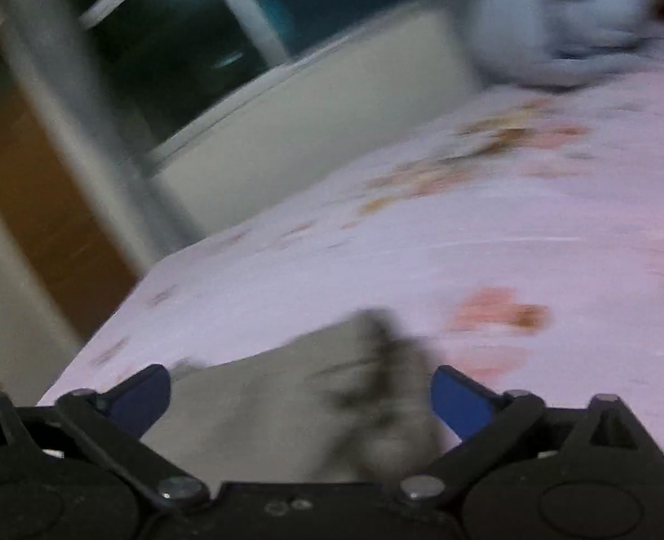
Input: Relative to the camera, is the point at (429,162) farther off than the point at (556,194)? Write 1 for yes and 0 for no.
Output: 1
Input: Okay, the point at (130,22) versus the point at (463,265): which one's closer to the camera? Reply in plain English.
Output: Between the point at (130,22) and the point at (463,265), the one closer to the camera is the point at (463,265).
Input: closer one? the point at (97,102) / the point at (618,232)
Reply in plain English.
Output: In this photo, of the point at (97,102) and the point at (618,232), the one closer to the camera is the point at (618,232).
